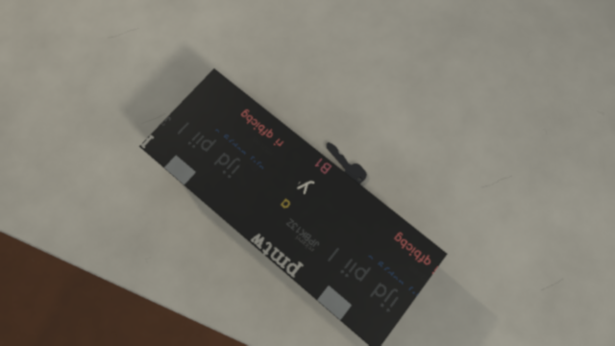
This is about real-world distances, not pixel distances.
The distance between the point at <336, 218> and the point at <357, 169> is 0.08 m.
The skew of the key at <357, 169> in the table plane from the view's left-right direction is 50°.
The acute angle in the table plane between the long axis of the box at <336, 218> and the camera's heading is 51°.
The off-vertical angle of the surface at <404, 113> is 90°.
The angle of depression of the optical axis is 78°.
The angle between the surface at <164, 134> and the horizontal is 0°.
